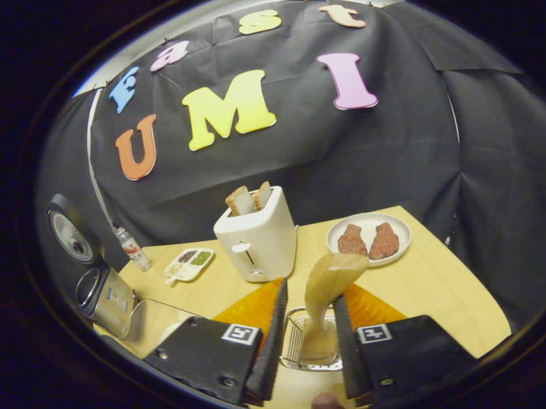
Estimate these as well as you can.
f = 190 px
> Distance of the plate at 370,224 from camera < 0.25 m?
no
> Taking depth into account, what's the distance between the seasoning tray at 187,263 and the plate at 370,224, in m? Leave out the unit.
0.540
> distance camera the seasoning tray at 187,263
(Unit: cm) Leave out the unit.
48.9
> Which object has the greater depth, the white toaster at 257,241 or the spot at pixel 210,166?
spot at pixel 210,166
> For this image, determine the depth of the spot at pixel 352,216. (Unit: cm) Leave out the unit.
45.5
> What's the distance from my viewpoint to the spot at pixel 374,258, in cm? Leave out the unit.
30.4
